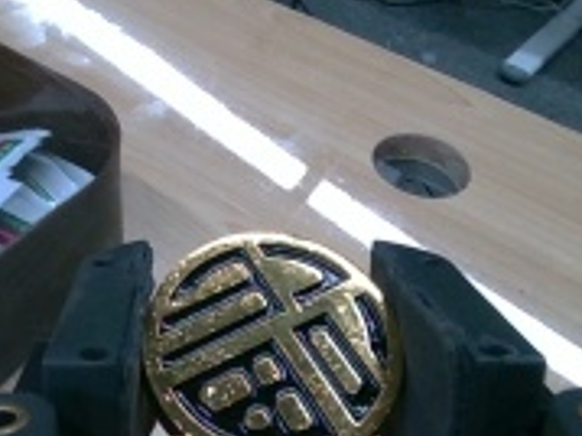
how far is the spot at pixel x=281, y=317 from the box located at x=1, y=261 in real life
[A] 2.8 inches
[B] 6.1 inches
B
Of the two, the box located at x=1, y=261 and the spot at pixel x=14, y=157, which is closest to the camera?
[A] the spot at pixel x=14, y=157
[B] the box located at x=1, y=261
B
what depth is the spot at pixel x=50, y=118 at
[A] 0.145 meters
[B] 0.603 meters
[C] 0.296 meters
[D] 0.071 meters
C
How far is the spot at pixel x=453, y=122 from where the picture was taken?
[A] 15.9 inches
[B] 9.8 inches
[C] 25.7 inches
A
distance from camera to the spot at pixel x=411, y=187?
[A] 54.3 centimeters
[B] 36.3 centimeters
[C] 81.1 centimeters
B
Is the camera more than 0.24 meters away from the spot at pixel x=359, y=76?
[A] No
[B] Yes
B
